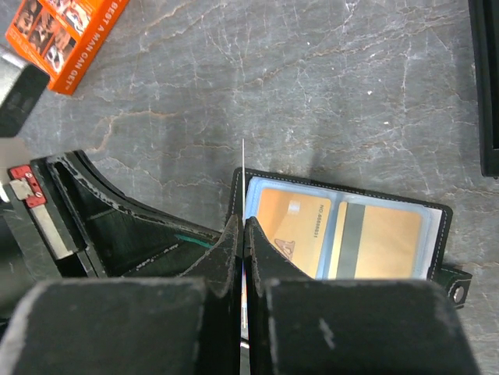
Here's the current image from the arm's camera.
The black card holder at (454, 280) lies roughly 14.7 centimeters from the fingertips.
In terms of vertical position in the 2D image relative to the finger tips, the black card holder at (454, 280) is further down.
